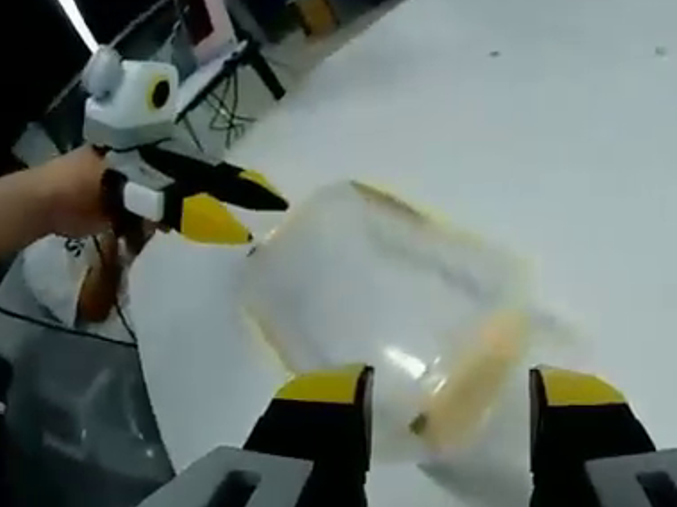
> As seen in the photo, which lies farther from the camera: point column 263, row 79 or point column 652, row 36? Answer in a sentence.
Point column 263, row 79 sits farther back.
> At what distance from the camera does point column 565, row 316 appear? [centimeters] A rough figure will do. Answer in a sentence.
Point column 565, row 316 sits about 18cm away.
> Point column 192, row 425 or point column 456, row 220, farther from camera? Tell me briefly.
Probably point column 192, row 425.
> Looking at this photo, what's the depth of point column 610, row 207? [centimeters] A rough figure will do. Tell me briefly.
Maybe 20cm.
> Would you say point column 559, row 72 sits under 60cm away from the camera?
Yes.
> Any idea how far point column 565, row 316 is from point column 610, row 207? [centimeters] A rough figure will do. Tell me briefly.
Looks like 8cm.
